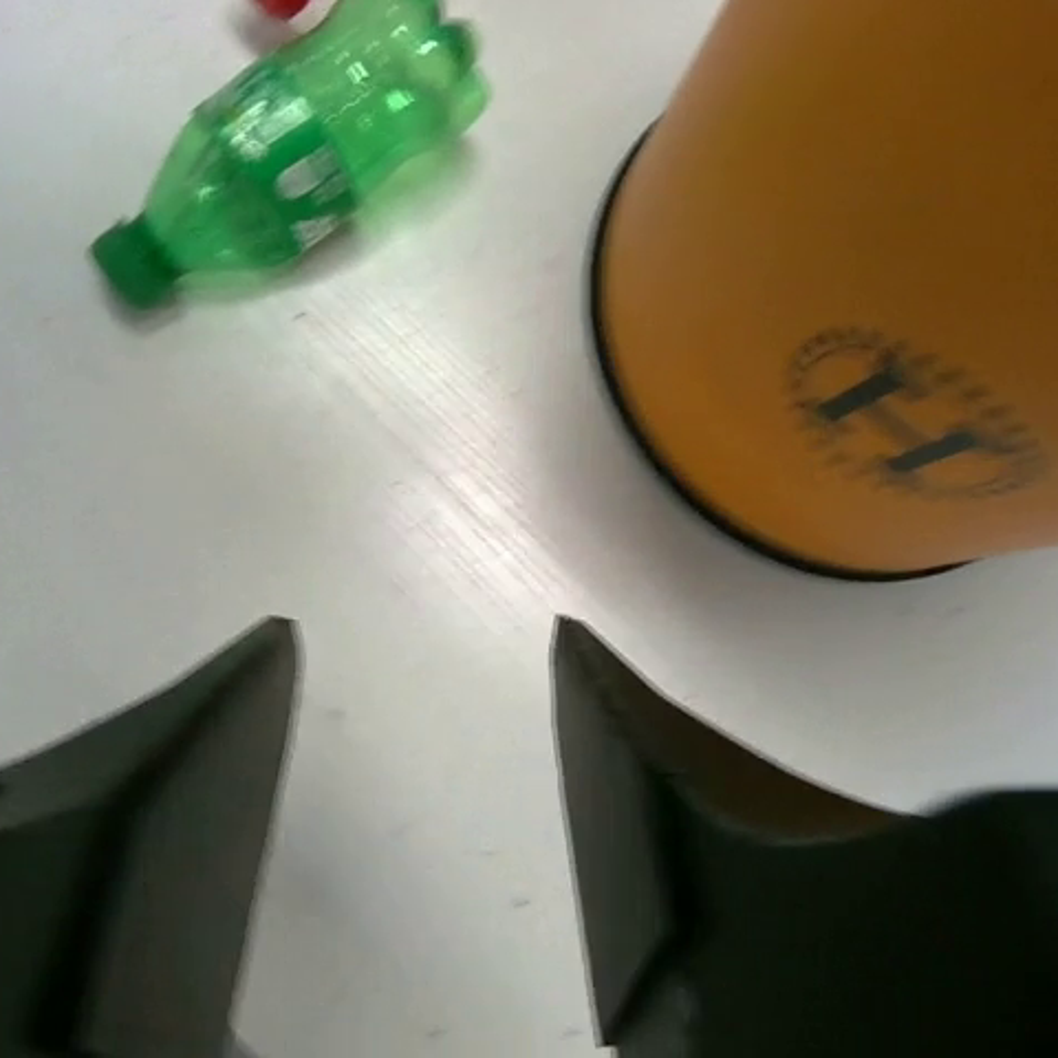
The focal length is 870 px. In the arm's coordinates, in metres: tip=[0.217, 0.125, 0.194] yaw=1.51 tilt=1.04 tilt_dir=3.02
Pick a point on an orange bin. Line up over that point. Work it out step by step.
Orange bin: at (880, 252)
Where the gripper would land: (401, 655)
Gap right in the picture: about 0.096 m
Gap up in the picture: about 0.082 m
Picture right, in the arm's axes = (cos(yaw), sin(yaw)) = (cos(1.51), sin(1.51)) = (0.061, 0.998)
Picture up, in the arm's axes = (-sin(yaw), cos(yaw)) = (-0.998, 0.061)
Move = gap right * picture right + gap up * picture up = 0.096 * (0.061, 0.998) + 0.082 * (-0.998, 0.061) = (-0.076, 0.101) m
Goal = tip + move = (0.217, 0.125) + (-0.076, 0.101) = (0.141, 0.226) m
Length of the move = sqrt((-0.076)^2 + 0.101^2) = 0.126 m
Lined up to begin with (within 0.02 m)? 0.126 >= 0.02, so no
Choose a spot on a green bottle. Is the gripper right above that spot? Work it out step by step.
Green bottle: at (276, 159)
Where the gripper would land: (401, 655)
Gap right in the picture: about -0.046 m
Gap up in the picture: about 0.167 m
Picture right, in the arm's axes = (cos(yaw), sin(yaw)) = (cos(1.51), sin(1.51)) = (0.061, 0.998)
Picture up, in the arm's axes = (-sin(yaw), cos(yaw)) = (-0.998, 0.061)
Move = gap right * picture right + gap up * picture up = -0.046 * (0.061, 0.998) + 0.167 * (-0.998, 0.061) = (-0.169, -0.036) m
Goal = tip + move = (0.217, 0.125) + (-0.169, -0.036) = (0.048, 0.089) m
Length of the move = sqrt((-0.169)^2 + (-0.036)^2) = 0.173 m
Lined up (within 0.02 m)? 0.173 >= 0.02, so no
